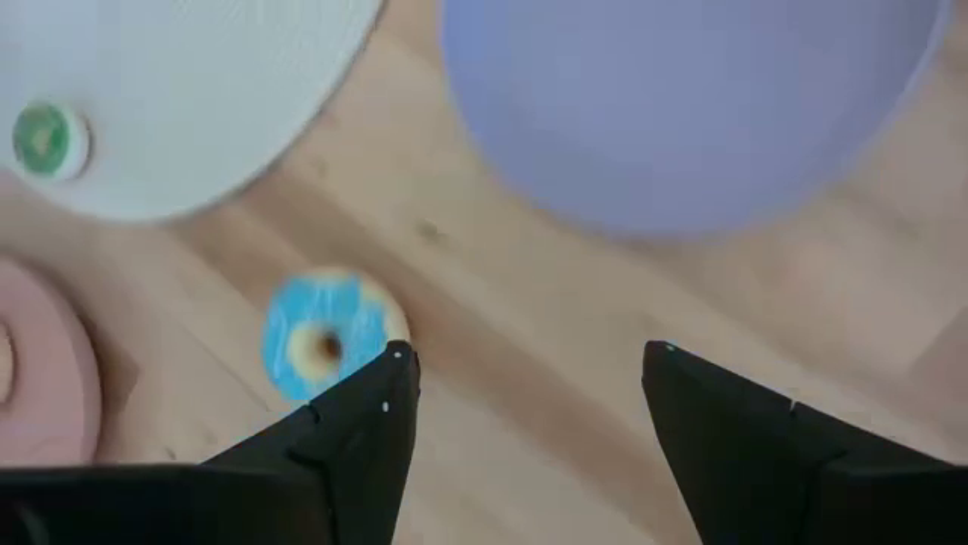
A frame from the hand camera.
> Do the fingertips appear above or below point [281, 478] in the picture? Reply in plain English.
In the picture, the fingertips are above point [281, 478].
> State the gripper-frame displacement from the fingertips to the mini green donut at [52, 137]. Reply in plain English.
The fingertips will meet the mini green donut at [52, 137] after a gripper-frame move of 289 millimetres to the left, 30 millimetres up and 229 millimetres forward.
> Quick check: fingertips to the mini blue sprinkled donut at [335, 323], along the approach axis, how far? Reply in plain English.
The remaining forward travel before the fingers are even with the mini blue sprinkled donut at [335, 323] is 130 millimetres.
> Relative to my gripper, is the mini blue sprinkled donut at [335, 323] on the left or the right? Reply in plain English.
In this image, the mini blue sprinkled donut at [335, 323] sits on the gripper's left.
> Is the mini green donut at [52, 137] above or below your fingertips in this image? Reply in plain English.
In the image, the mini green donut at [52, 137] is above the fingertips.
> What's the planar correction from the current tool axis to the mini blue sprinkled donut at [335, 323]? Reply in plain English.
The in-plane displacement from the gripper axis to the mini blue sprinkled donut at [335, 323] amounts to 86 millimetres to the left and 54 millimetres down.
